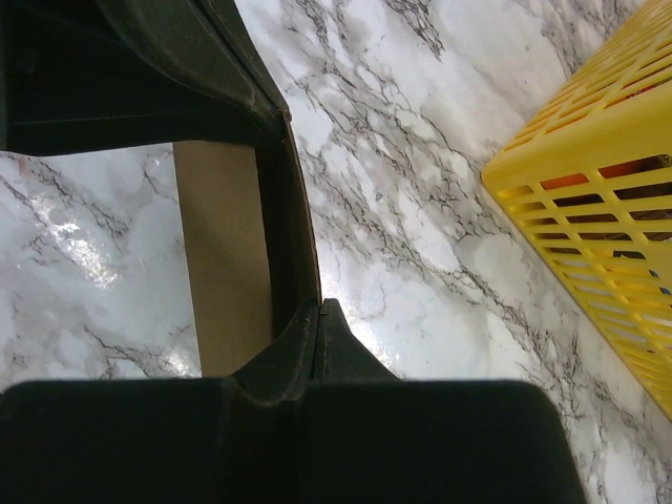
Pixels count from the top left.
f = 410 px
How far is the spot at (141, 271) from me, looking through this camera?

It's 26.9 cm away.

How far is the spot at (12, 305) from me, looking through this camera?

It's 25.1 cm away.

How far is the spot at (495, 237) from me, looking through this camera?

It's 33.4 cm away.

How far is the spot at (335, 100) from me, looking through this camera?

It's 29.7 cm away.

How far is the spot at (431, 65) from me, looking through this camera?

It's 31.5 cm away.

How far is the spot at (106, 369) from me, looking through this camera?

It's 26.5 cm away.

